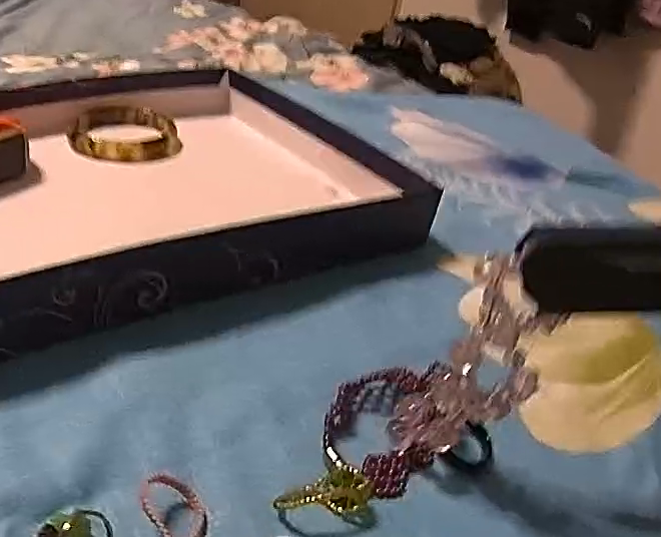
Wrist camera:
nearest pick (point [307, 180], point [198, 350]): point [198, 350]
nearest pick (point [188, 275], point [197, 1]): point [188, 275]
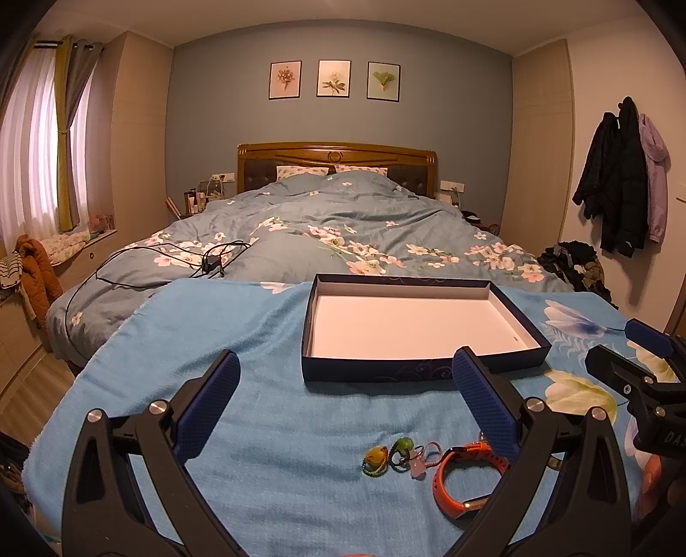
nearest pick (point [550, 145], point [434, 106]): point [550, 145]
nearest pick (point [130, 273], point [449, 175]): point [130, 273]
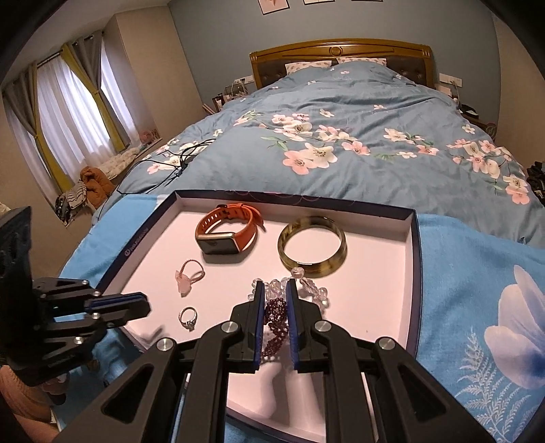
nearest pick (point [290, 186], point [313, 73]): point [290, 186]
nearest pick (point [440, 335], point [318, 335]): point [318, 335]
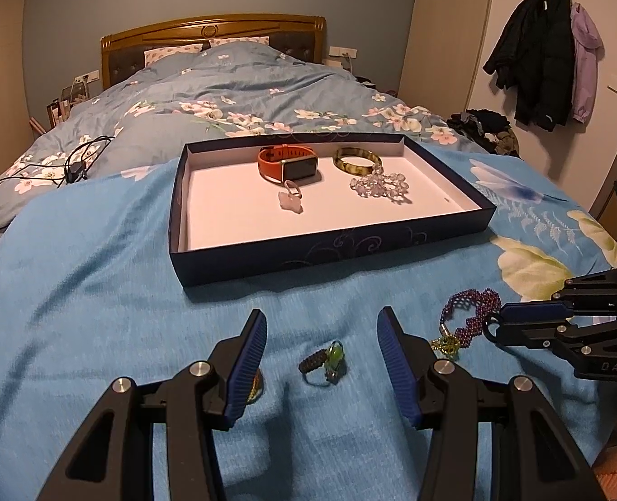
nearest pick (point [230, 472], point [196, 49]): point [230, 472]
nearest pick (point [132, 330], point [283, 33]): point [132, 330]
